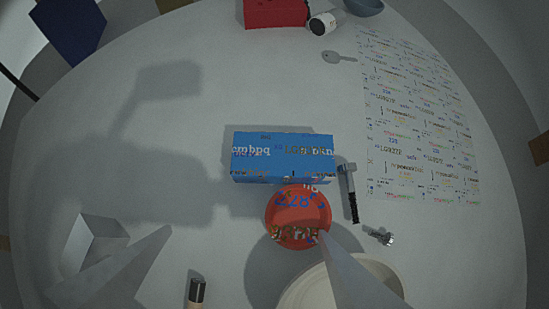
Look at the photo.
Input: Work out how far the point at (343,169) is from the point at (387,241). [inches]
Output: 3.3
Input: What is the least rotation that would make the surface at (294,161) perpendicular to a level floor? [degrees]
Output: 90
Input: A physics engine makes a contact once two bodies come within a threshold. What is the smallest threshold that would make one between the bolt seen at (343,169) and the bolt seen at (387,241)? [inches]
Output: 0.5
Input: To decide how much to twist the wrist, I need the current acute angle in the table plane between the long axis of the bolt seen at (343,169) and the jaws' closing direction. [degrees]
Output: 85
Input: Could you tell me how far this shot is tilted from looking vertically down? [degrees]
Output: 20
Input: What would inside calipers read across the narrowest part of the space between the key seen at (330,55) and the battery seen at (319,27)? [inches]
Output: 1.1
